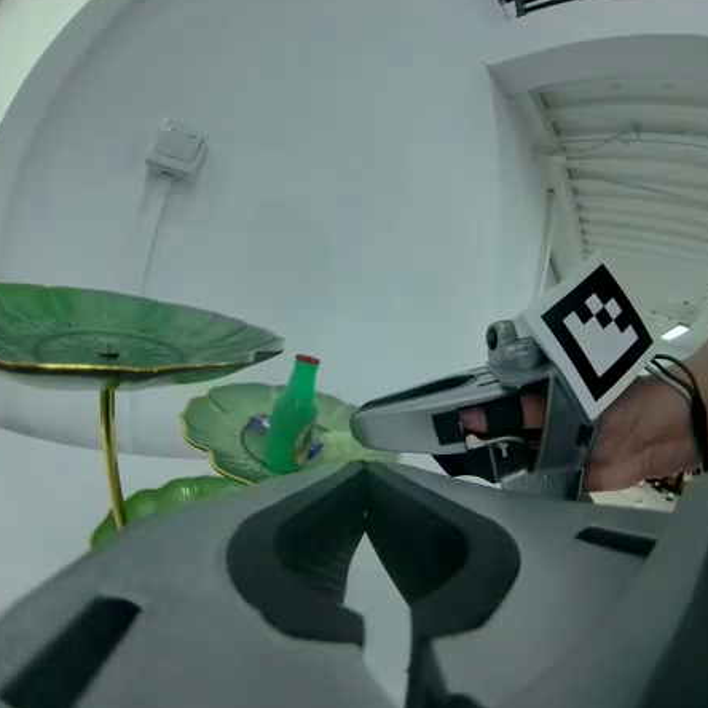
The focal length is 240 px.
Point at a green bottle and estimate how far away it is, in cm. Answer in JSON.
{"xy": [295, 412], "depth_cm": 17.3}
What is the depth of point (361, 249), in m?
0.56
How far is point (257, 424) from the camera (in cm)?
22.1
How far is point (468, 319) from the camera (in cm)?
94.8
